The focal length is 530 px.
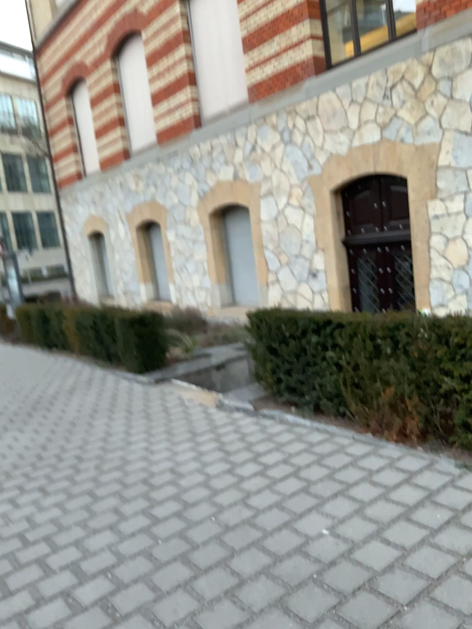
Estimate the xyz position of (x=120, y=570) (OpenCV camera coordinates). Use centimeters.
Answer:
(-54, 124, 249)

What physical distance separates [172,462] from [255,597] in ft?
5.37

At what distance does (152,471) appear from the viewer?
351 cm

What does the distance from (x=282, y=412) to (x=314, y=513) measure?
1749mm

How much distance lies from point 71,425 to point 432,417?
9.64ft

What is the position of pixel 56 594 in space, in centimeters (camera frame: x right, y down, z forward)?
(-80, 129, 236)

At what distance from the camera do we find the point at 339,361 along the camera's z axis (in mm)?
3902

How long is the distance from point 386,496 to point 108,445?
2220mm

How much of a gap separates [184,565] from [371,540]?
855mm

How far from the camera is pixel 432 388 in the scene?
3.28 m

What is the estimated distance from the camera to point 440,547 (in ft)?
7.38

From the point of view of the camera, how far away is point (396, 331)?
3447 millimetres

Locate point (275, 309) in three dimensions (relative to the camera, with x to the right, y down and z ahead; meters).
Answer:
(0.34, 0.02, 4.48)

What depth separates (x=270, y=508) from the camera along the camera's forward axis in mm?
2771

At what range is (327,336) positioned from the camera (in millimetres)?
3947

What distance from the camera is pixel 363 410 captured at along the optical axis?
12.3ft

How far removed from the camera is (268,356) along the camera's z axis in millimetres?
4574
